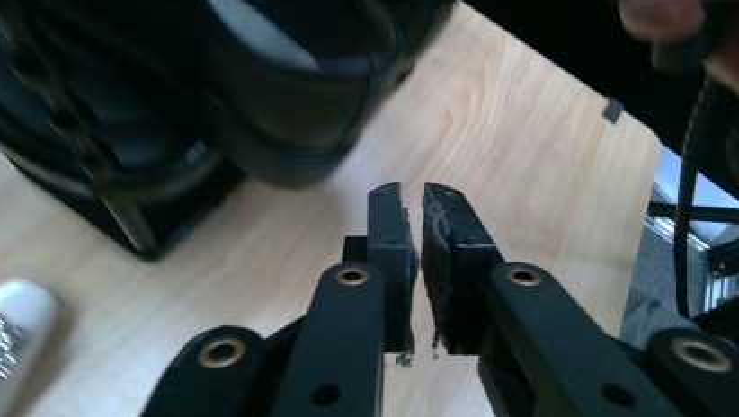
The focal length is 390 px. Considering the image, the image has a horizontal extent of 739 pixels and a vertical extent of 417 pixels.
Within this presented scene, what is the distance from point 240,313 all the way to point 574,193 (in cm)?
36.3

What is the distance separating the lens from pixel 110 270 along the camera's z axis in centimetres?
27.2

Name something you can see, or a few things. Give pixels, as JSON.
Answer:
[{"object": "black shoe", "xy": [299, 103]}]

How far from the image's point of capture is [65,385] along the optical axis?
0.775 feet

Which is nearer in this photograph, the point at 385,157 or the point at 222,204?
the point at 222,204

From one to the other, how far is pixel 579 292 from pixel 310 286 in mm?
256

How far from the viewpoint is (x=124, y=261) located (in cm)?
27.7

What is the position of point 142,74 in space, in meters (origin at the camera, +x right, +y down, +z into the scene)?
(-0.104, -0.062, 0.180)

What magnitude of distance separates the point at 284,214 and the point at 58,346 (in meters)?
0.169

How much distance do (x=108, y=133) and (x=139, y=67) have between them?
0.036m

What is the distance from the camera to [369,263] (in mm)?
82

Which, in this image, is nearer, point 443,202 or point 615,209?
point 443,202

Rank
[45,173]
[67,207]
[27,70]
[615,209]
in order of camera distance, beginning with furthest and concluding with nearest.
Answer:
[615,209] > [67,207] > [45,173] > [27,70]

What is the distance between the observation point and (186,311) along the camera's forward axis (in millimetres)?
272

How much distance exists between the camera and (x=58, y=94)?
0.156m

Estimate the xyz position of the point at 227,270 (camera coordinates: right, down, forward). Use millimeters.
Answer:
(-106, 46, 293)

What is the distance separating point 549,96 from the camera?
1.629 feet

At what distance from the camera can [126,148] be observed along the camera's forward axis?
0.196 meters
